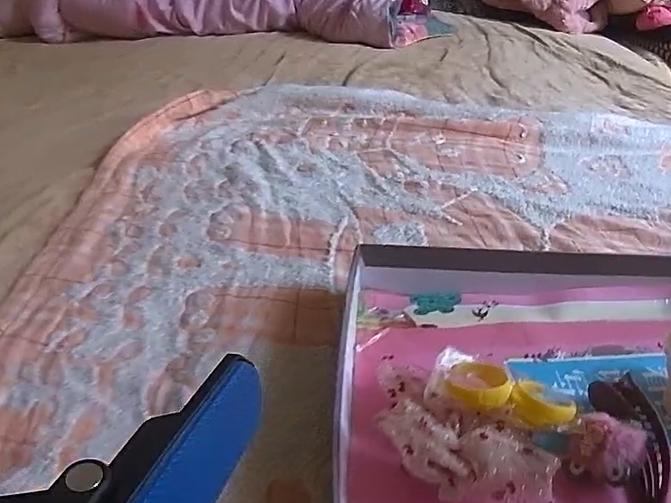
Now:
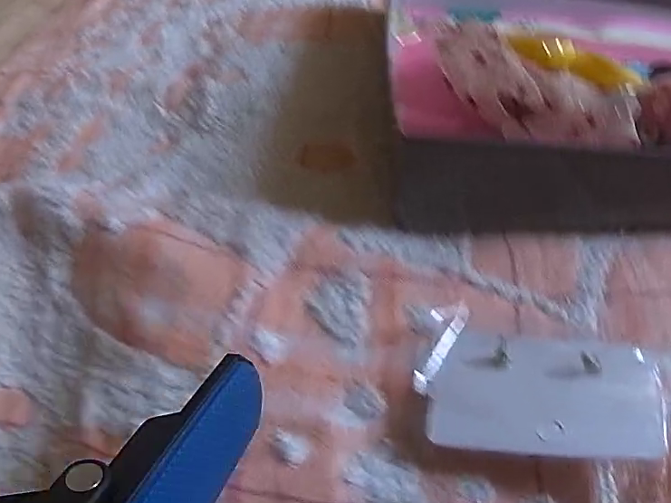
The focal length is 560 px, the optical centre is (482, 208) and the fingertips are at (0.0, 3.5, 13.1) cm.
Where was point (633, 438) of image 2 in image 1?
out of view
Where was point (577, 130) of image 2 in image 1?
[500, 494]
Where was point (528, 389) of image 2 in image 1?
out of view
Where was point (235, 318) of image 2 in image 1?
out of view
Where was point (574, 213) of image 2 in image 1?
out of view
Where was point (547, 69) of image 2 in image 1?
[480, 417]
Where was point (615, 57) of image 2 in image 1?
[563, 354]
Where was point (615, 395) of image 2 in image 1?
out of view
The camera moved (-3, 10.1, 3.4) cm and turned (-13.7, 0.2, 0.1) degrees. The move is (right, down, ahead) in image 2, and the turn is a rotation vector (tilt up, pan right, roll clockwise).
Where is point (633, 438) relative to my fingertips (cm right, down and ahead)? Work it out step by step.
Match in image 1: out of view, so can't triangulate
Depth by eye: about 13.4 cm
Right of the camera: about 3.9 cm
Down from the camera: about 6.0 cm
From the fingertips = (right, down, depth) - fingertips = (3.9, 6.0, 13.4) - (0.0, 3.5, 13.1) = (3.9, 2.5, 0.3) cm
Would the fingertips close on that exact spot? no
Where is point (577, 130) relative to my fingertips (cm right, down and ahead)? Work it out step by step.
Match in image 1: (500, 494)
Lens distortion: too large to triangulate
Depth by eye: about 21.6 cm
Right of the camera = (x - centre x) * depth / focal length = (577 - 482) * 21.6 / 560 = 3.7 cm
Down from the camera = (y - centre y) * depth / focal length = (130 - 208) * 21.6 / 560 = -3.0 cm
From the fingertips = (right, down, depth) - fingertips = (3.7, -3.0, 21.6) - (0.0, 3.5, 13.1) = (3.7, -6.5, 8.5) cm
Would the fingertips close on that exact spot? no
